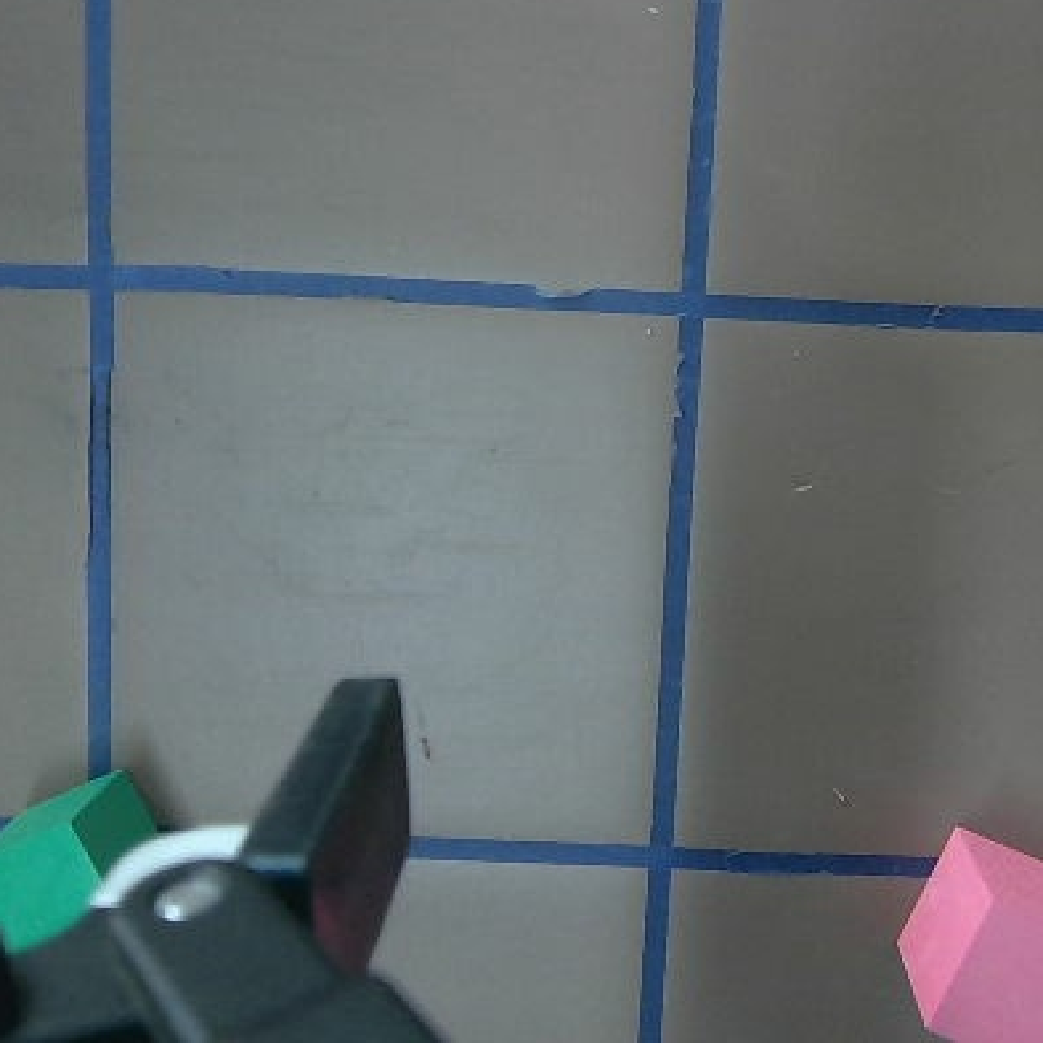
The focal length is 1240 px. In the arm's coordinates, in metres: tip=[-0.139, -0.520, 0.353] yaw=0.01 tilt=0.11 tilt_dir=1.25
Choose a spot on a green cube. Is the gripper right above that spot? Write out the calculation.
Green cube: at (41, 869)
Going straight down, the gripper lands at: (701, 413)
Error right in the picture ≈ -0.255 m
Error up in the picture ≈ -0.165 m
Picture right, in the arm's axes = (cos(yaw), sin(yaw)) = (cos(0.01), sin(0.01)) = (1.000, 0.010)
Picture up, in the arm's axes = (-sin(yaw), cos(yaw)) = (-0.010, 1.000)
Move = error right × picture right + error up × picture up = -0.255 × (1.000, 0.010) + (-0.165) × (-0.010, 1.000) = (-0.253, -0.168) m
Goal = tip + move = (-0.139, -0.520) + (-0.253, -0.168) = (-0.392, -0.688) m
Distance to move = √((-0.253)² + (-0.168)²) = 0.304 m
Lined up (within 0.02 m)? 0.304 ≥ 0.02, so no
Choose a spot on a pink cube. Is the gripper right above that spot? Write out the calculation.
Pink cube: at (1015, 956)
Going straight down, the gripper lands at: (701, 413)
Error right in the picture ≈ 0.116 m
Error up in the picture ≈ -0.204 m
Picture right, in the arm's axes = (cos(yaw), sin(yaw)) = (cos(0.01), sin(0.01)) = (1.000, 0.010)
Picture up, in the arm's axes = (-sin(yaw), cos(yaw)) = (-0.010, 1.000)
Move = error right × picture right + error up × picture up = 0.116 × (1.000, 0.010) + (-0.204) × (-0.010, 1.000) = (0.118, -0.203) m
Goal = tip + move = (-0.139, -0.520) + (0.118, -0.203) = (-0.021, -0.723) m
Distance to move = √(0.118² + (-0.203)²) = 0.235 m
Lined up (within 0.02 m)? 0.235 ≥ 0.02, so no
